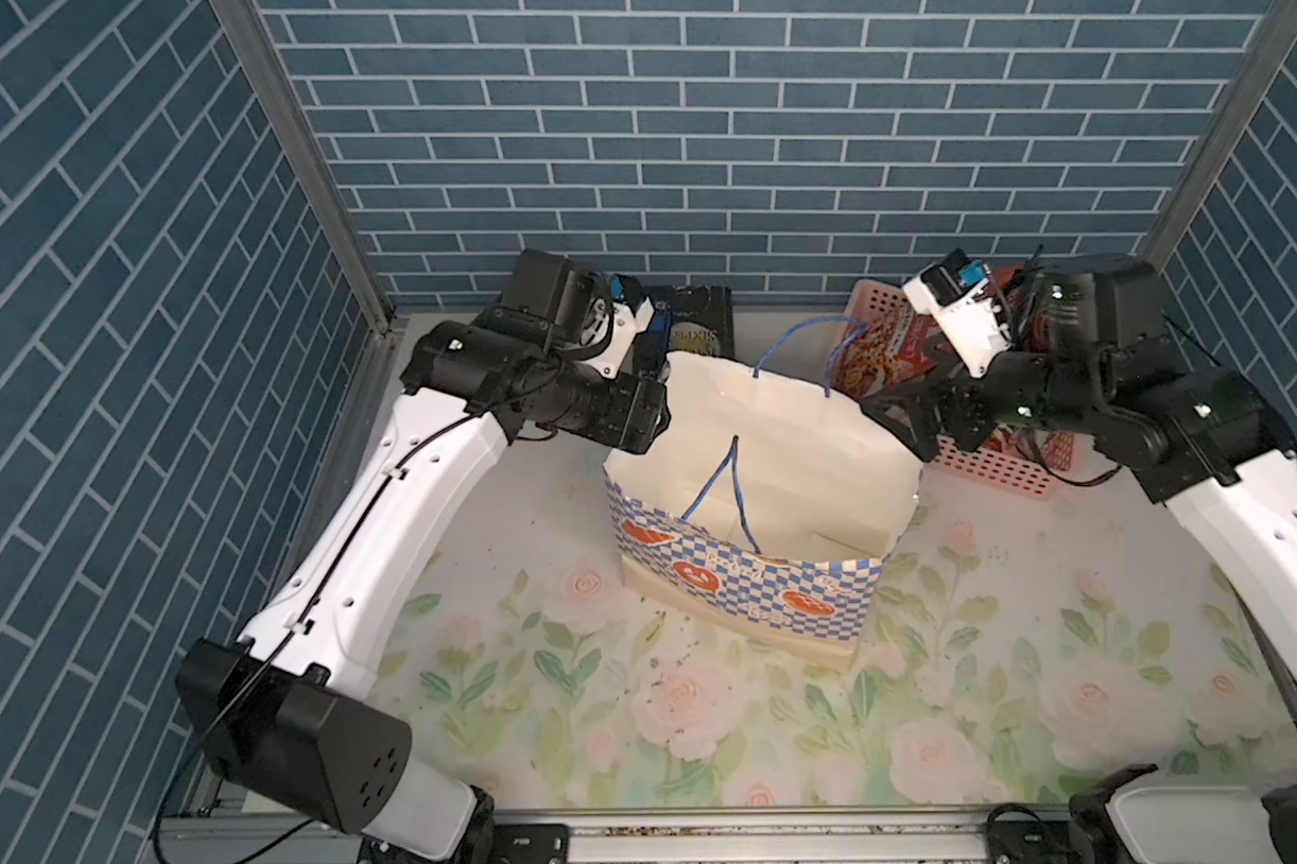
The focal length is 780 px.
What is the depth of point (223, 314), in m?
0.883
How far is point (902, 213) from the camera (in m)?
1.137
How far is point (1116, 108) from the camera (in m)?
1.017
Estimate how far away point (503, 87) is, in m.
0.985
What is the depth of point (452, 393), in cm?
50.5
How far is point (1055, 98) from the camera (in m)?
0.999
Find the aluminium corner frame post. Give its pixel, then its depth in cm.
(263, 40), 92.0 cm
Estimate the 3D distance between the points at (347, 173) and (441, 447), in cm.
76.1
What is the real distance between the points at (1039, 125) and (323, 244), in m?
1.007
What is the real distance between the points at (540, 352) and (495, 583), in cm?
51.2
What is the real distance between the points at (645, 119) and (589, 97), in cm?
7.6
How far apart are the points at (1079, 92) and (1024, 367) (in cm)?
59.2
